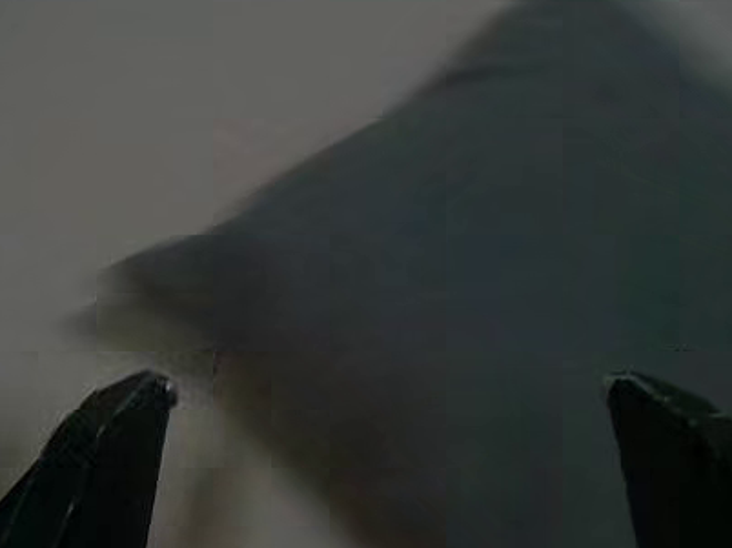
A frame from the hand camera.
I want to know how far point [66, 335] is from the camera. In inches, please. The depth is 11.5 in.
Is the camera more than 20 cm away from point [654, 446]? No
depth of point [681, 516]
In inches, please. Approximately 3.5 in.
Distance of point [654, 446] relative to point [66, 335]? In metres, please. About 0.250 m.
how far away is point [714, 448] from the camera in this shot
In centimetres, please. It's about 8.5 cm away.
